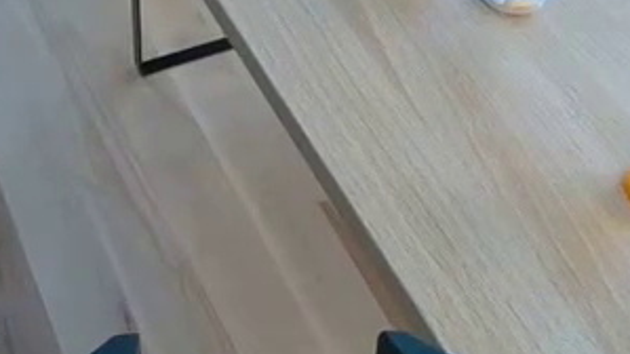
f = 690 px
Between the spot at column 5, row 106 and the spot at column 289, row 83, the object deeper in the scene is the spot at column 5, row 106.
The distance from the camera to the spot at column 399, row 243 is 25.7 centimeters.
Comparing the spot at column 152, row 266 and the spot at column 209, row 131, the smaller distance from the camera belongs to the spot at column 152, row 266.
